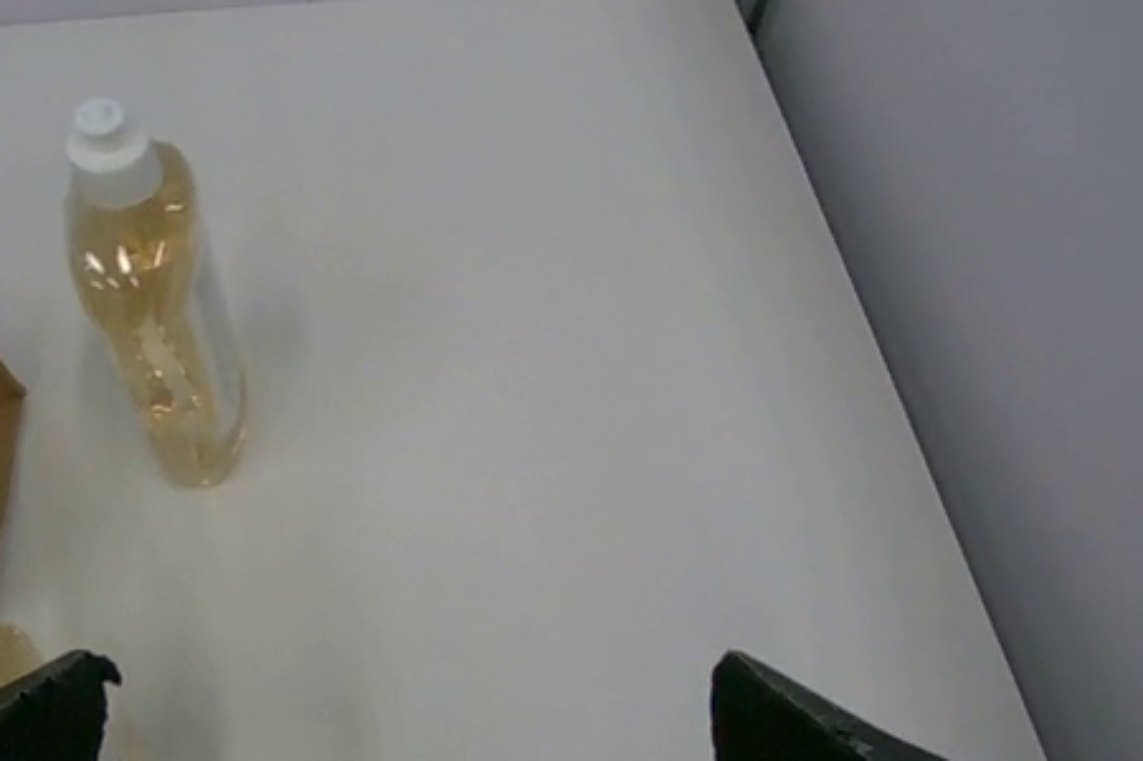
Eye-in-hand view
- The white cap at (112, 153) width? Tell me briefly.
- It measures about 2.9 centimetres.
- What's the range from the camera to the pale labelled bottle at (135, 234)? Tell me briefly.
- Estimated at 36.8 centimetres.
